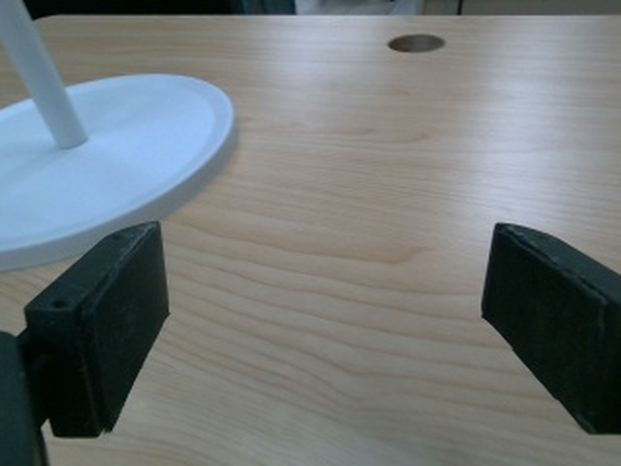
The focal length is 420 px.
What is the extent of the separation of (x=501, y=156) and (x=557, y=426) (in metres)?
0.15

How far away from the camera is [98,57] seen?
1.409 ft

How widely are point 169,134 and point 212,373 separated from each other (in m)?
0.17

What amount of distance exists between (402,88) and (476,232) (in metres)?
0.16

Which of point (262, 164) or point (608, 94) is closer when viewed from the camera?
point (262, 164)

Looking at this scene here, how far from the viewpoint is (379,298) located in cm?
16.4

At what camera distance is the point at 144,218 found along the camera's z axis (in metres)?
0.21

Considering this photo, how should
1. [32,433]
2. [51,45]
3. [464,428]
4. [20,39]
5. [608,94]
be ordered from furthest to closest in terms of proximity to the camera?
[51,45], [608,94], [20,39], [464,428], [32,433]

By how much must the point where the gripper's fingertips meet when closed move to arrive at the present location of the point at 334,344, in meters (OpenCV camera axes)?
(0.002, 0.033, 0.038)

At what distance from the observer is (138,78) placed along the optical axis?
0.33 meters

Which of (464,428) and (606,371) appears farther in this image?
(464,428)

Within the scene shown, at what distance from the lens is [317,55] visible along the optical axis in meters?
0.37

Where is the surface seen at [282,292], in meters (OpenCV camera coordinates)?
(-0.011, 0.024, 0.171)

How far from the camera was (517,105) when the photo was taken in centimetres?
27.0

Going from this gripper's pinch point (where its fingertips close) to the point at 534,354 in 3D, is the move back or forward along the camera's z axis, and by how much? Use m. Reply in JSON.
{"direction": "back", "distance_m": 0.026}

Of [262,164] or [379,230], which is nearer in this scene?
[379,230]

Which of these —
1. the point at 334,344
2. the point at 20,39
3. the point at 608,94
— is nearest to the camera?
the point at 334,344

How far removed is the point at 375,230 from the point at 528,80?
19.1cm

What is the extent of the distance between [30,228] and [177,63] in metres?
0.25

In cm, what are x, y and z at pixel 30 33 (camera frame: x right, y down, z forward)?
(-14.9, -10.6, 22.0)

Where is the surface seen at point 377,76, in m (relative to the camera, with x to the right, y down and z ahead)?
(0.051, -0.120, 0.324)

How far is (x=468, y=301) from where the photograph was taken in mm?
160

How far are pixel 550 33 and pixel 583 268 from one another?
14.36 inches

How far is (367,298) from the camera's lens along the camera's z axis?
0.17 meters

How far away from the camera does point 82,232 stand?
7.68 inches

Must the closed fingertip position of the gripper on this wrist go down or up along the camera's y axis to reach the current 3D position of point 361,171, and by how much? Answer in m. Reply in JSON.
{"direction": "up", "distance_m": 0.040}

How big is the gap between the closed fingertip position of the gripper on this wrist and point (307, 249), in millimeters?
76
